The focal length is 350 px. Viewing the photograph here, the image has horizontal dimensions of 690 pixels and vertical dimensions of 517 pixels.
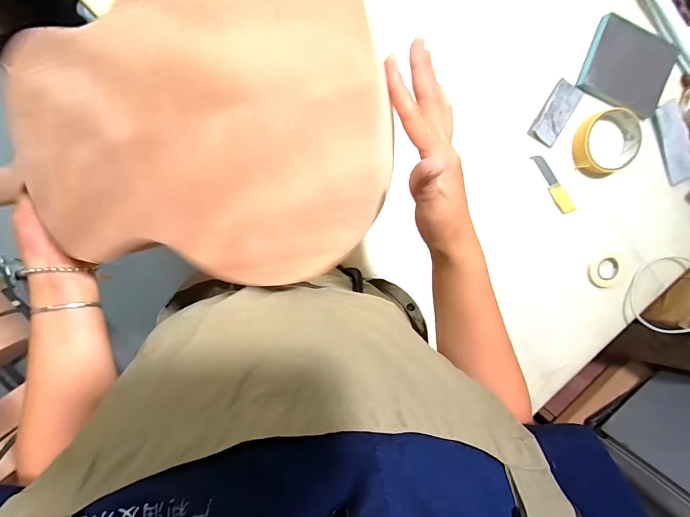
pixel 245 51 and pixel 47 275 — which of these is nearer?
pixel 245 51

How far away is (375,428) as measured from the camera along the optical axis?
0.537ft

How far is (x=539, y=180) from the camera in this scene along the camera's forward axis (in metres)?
0.507

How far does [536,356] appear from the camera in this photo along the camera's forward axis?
546 millimetres

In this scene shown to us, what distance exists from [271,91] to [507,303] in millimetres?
482

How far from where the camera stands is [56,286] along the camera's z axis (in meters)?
0.336

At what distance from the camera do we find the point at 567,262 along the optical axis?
1.718ft

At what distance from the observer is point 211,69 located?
0.225 m

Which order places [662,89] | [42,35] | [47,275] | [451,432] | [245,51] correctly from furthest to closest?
[662,89] > [47,275] > [42,35] > [245,51] > [451,432]

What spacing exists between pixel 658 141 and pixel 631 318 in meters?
0.262

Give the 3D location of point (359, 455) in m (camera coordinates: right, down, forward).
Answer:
(0.006, 0.086, 0.155)

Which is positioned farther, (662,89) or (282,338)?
(662,89)

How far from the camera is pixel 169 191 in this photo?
0.838ft

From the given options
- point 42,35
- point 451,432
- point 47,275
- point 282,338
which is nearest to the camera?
point 451,432

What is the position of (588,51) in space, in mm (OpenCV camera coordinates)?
(331, -281, 481)

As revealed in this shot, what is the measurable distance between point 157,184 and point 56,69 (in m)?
0.111

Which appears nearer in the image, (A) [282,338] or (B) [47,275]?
(A) [282,338]

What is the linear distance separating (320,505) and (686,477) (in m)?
0.988

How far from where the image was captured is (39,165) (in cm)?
28.9

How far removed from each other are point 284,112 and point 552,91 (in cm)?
43.9

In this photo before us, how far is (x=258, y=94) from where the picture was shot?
0.724ft

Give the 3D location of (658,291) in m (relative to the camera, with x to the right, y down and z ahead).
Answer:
(0.479, 0.050, 0.542)

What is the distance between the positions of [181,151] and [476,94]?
460 mm
